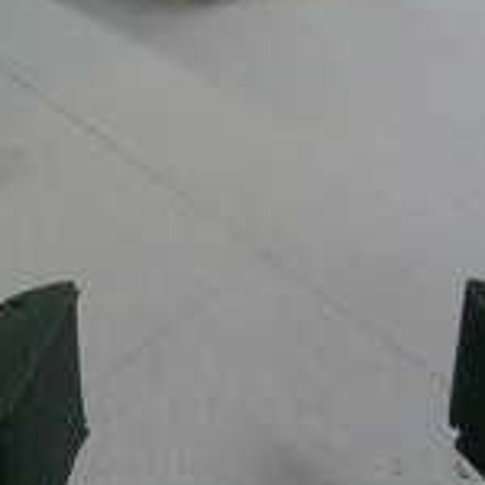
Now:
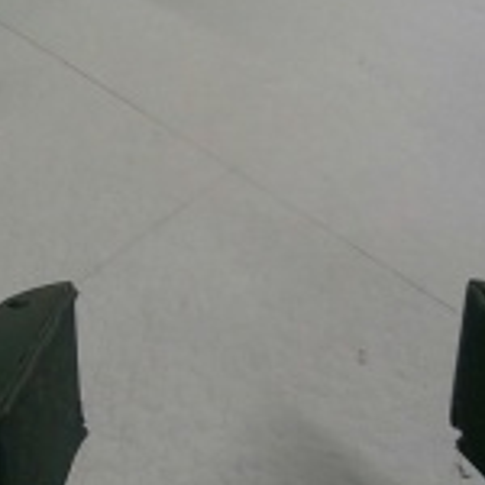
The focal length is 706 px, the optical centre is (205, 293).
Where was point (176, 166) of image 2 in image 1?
[203, 247]
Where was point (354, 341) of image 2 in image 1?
[388, 447]
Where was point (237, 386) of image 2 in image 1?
out of view
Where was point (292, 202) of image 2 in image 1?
[323, 289]
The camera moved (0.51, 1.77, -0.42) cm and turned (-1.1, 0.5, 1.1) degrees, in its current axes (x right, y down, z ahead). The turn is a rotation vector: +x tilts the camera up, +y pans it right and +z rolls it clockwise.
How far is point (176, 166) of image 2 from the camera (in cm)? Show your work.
Match in image 1: (203, 247)
Lens distortion: small
Without the rotation = (203, 247) rotated by (1.1, -0.5, -1.1) degrees = (196, 233)
Shift in y = 233 - 166 = 67 px
Pixels from centre = 233 - 293 = -60 px
Depth = (focal length · move down - pixels from centre · move ahead) / shift = (706 · 1.77 - (-60) · (-0.42)) / 67 = (1249.62 - 25.2) / 67 = 1224.42 / 67 = 18.3 cm
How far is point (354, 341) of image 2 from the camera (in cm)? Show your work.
Match in image 1: (388, 447)
Lens distortion: small
Without the rotation = (388, 447) rotated by (1.1, -0.5, -1.1) degrees = (384, 429)
Shift in y = 429 - 341 = 88 px
Pixels from centre = 429 - 293 = 136 px
Depth = (focal length · move down - pixels from centre · move ahead) / shift = (706 · 1.77 - 136 · (-0.42)) / 88 = (1249.62 - (-57.12)) / 88 = 1306.74 / 88 = 14.8 cm
